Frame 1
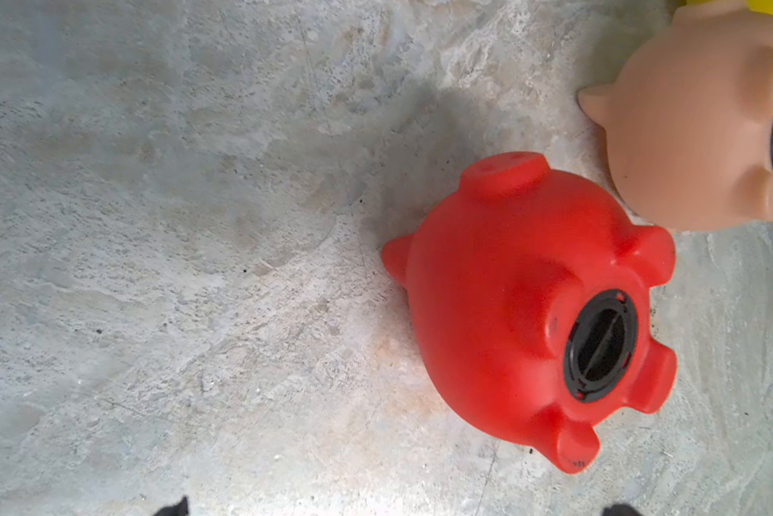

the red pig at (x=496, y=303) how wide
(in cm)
about 12.0 cm
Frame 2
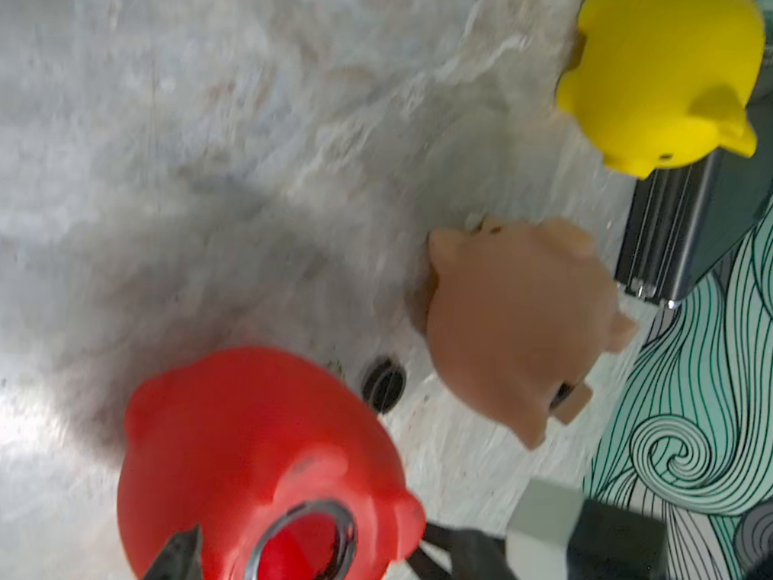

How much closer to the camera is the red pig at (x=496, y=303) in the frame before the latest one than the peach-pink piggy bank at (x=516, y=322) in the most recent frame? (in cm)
11.5 cm
